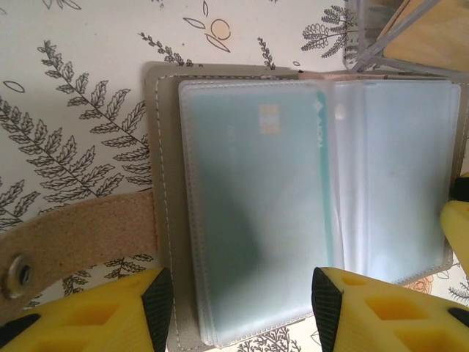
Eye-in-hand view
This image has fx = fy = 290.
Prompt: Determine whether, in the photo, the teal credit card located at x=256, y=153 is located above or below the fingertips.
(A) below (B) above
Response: (B) above

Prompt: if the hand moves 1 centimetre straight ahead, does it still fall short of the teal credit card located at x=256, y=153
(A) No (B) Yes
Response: (B) Yes

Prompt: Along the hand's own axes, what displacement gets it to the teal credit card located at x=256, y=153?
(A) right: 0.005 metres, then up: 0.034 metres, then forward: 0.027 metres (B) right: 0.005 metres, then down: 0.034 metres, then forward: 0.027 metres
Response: (A) right: 0.005 metres, then up: 0.034 metres, then forward: 0.027 metres

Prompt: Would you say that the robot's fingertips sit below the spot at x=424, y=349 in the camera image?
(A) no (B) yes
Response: (A) no

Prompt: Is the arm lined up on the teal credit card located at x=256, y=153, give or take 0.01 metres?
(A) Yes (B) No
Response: (B) No

